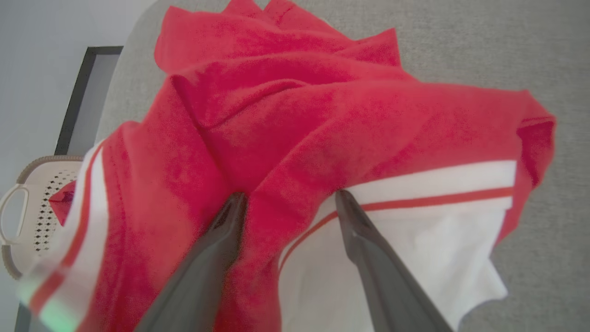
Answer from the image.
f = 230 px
What distance is the spot at pixel (458,20) from the camera at in cm? No need to be exact.
18
How far is the spot at pixel (461,47) away from the spot at pixel (512,47) in cm? No need to be exact.
4
Compute the depth of the spot at pixel (512,47) in camera coordinates. [cm] No need to be exact.
16
how far apart the spot at pixel (530,71) and the spot at pixel (487,63)
[cm] No need to be exact.
3
Camera distance of the spot at pixel (487,63) in cm? No need to be exact.
16
Please report the distance between the lens and the spot at pixel (392,19). [cm] No need to be exact.
18
Are the camera and the spot at pixel (356,36) separated by more than 40 centimeters?
no
